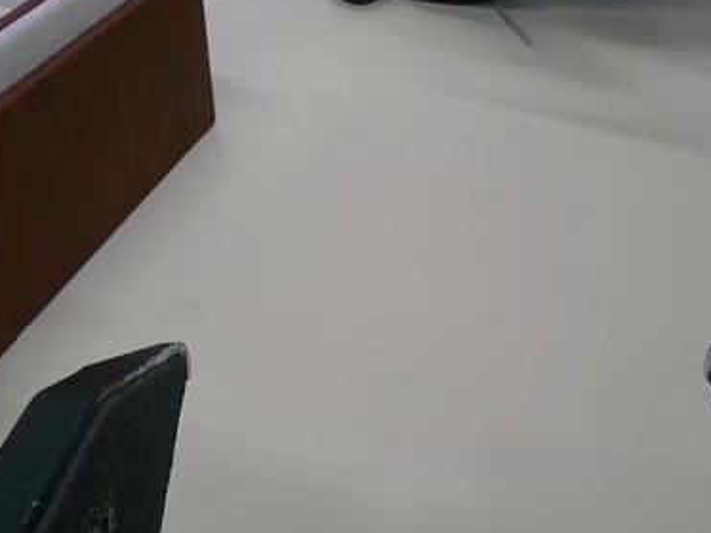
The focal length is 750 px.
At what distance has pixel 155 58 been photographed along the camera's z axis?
190 millimetres

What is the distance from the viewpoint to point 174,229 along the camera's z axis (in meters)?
0.195

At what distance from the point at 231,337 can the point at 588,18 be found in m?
0.197

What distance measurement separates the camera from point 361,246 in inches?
7.57

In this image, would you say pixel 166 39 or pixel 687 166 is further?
pixel 687 166

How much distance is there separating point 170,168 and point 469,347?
9.9cm

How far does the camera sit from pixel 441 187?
0.210 metres

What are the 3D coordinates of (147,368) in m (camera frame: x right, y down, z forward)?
(-0.023, 0.011, 0.085)

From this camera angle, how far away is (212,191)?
206 millimetres

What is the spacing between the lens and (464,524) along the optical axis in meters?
0.138

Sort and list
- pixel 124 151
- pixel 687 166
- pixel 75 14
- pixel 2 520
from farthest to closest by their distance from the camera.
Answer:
1. pixel 687 166
2. pixel 124 151
3. pixel 75 14
4. pixel 2 520

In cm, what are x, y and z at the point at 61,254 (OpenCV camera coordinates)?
(-6.7, -0.3, 17.5)

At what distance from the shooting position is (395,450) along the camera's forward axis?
0.149m

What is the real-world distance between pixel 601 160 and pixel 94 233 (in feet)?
0.469

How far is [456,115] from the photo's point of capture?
23.6 cm

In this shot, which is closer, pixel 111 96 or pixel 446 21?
pixel 111 96

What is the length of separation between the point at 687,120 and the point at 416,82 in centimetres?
8.8

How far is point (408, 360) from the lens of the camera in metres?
0.166

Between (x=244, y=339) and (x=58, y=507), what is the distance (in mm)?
108

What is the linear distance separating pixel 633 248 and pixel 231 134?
0.119 meters

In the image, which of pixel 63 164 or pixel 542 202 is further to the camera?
pixel 542 202

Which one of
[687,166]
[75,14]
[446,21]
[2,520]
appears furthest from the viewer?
[446,21]

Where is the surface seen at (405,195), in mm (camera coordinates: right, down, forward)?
(14, -19, 207)
